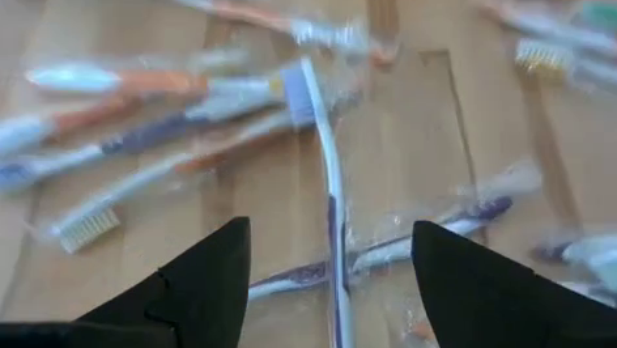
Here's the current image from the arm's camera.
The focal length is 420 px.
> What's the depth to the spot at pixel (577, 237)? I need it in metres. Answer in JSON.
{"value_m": 0.196}
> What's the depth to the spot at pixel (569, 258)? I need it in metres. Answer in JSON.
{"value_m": 0.190}
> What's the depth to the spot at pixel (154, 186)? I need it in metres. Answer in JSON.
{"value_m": 0.217}
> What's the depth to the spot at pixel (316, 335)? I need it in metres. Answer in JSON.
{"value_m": 0.185}
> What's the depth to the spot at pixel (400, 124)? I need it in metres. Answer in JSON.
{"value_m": 0.225}
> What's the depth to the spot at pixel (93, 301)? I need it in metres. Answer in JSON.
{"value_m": 0.197}
